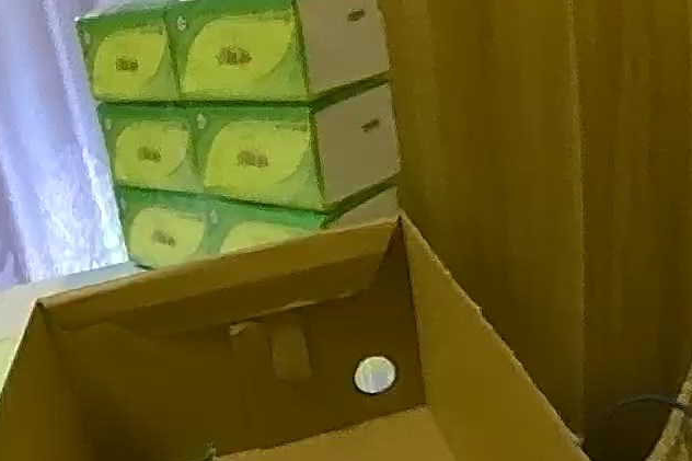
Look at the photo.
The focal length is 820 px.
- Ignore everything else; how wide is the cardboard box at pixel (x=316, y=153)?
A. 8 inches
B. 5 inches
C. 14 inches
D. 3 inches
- D. 3 inches
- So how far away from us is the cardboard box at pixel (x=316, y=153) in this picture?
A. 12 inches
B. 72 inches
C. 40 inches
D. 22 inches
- D. 22 inches
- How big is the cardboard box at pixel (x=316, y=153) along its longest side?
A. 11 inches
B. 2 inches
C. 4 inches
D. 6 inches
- D. 6 inches
